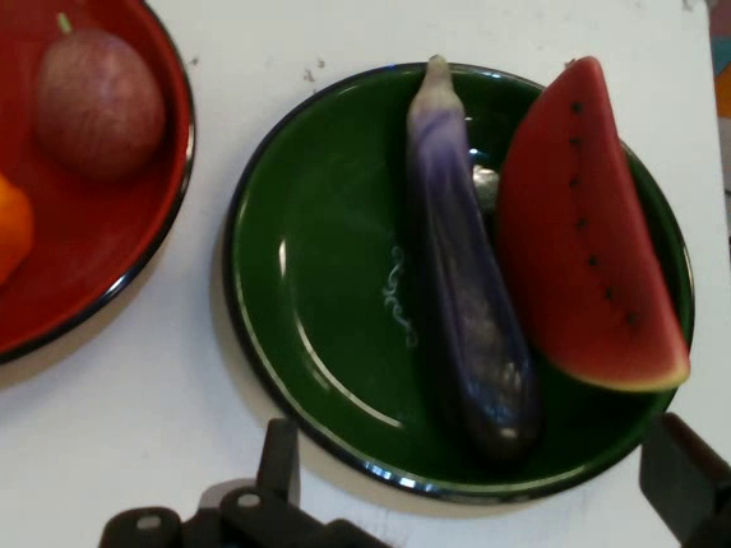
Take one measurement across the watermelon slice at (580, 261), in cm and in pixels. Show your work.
Real size ≈ 14.2 cm
Edges: (532, 105), (620, 389)
Size in the image = √((620 - 532)² + (389 - 105)²) = 297 px
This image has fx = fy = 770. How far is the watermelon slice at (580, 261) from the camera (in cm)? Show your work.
Distance = focal length · real size / size in the image = 770 · 14.2 / 297 = 36.8 cm
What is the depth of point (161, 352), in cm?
36.8
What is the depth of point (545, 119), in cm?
36.6
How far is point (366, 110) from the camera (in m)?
0.410
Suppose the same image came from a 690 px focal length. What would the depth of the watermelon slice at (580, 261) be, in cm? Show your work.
Distance = focal length · real size / size in the image = 690 · 14.2 / 297 = 33.0 cm
